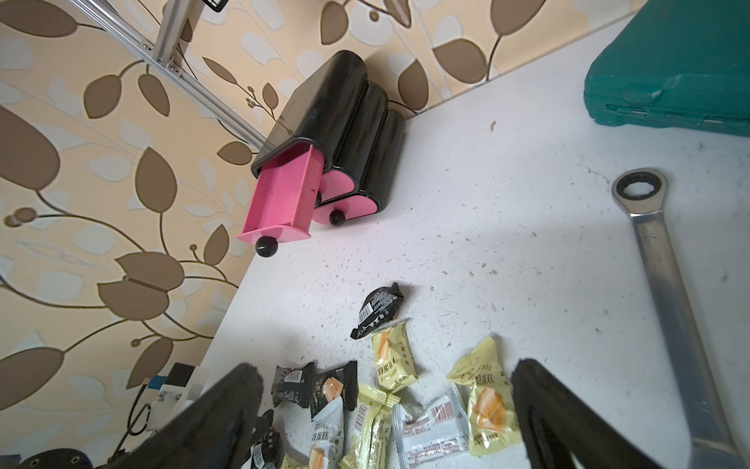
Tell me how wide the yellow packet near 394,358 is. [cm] roughly 4.5 centimeters
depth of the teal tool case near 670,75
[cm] roughly 21.0 centimeters
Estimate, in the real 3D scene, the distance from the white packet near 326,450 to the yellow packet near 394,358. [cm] roughly 11.6 centimeters
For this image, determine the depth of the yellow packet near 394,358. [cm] roughly 29.2 centimeters
